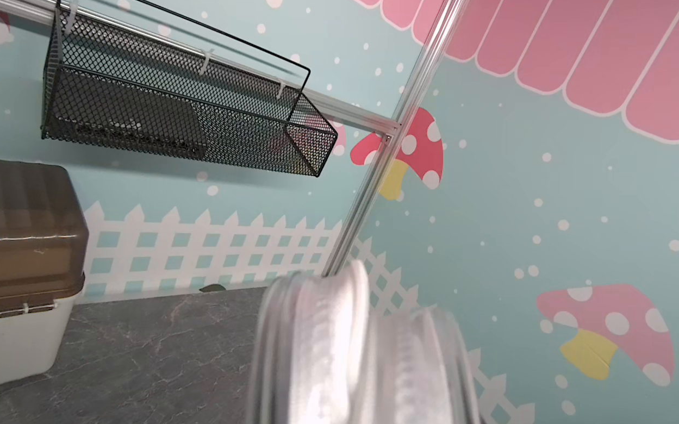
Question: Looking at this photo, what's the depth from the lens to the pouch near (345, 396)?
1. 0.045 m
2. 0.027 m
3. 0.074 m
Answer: 3

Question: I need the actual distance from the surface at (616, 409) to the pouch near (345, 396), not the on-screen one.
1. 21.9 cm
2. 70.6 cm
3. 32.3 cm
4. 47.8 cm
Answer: 2

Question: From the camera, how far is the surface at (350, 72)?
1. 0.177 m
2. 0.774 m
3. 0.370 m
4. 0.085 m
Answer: 2

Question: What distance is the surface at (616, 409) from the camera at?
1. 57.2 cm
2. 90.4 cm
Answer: 1

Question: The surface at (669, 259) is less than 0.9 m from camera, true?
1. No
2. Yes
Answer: 2

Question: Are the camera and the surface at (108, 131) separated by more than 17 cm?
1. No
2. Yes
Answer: 2

